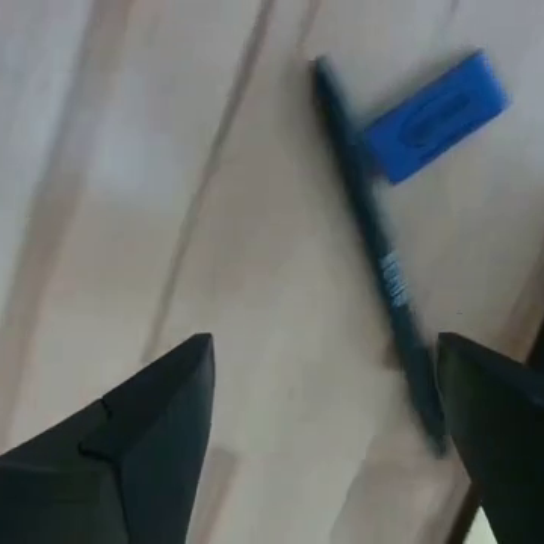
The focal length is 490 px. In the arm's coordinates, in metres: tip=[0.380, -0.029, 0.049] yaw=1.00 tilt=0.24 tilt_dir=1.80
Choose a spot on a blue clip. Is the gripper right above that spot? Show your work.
Blue clip: pixel (432, 115)
Going straight down, the gripper lands at: (294, 293)
Offset right in the picture ≈ 0.045 m
Offset up in the picture ≈ 0.057 m
Picture right, in the arm's axes = (cos(yaw), sin(yaw)) = (cos(1.00), sin(1.00)) = (0.540, 0.841)
Picture up, in the arm's axes = (-sin(yaw), cos(yaw)) = (-0.841, 0.540)
Move = offset right × picture right + offset up × picture up = 0.045 × (0.540, 0.841) + 0.057 × (-0.841, 0.540) = (-0.024, 0.069) m
Target = tip + move = (0.380, -0.029) + (-0.024, 0.069) = (0.356, 0.040) m
Distance to move = √((-0.024)² + 0.069²) = 0.073 m
Lined up (within 0.02 m)? 0.073 ≥ 0.02, so no
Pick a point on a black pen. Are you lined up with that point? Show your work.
Black pen: pixel (381, 253)
Going straight down, the gripper lands at: (294, 293)
Offset right in the picture ≈ 0.030 m
Offset up in the picture ≈ 0.012 m
Picture right, in the arm's axes = (cos(yaw), sin(yaw)) = (cos(1.00), sin(1.00)) = (0.540, 0.841)
Picture up, in the arm's axes = (-sin(yaw), cos(yaw)) = (-0.841, 0.540)
Move = offset right × picture right + offset up × picture up = 0.030 × (0.540, 0.841) + 0.012 × (-0.841, 0.540) = (0.006, 0.032) m
Target = tip + move = (0.380, -0.029) + (0.006, 0.032) = (0.386, 0.003) m
Distance to move = √(0.006² + 0.032²) = 0.033 m
Lined up (within 0.02 m)? 0.033 ≥ 0.02, so no
